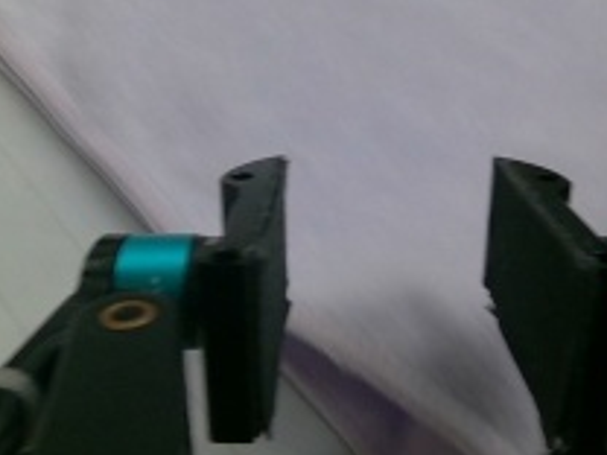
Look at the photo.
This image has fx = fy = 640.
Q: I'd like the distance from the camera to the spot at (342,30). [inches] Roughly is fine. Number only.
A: 9
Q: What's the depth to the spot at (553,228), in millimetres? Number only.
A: 84
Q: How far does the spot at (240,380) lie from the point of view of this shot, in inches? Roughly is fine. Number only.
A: 3
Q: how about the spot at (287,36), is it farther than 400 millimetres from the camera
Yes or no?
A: No.
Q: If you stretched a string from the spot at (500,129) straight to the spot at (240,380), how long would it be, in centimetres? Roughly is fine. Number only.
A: 18
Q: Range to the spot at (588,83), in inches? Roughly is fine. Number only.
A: 10
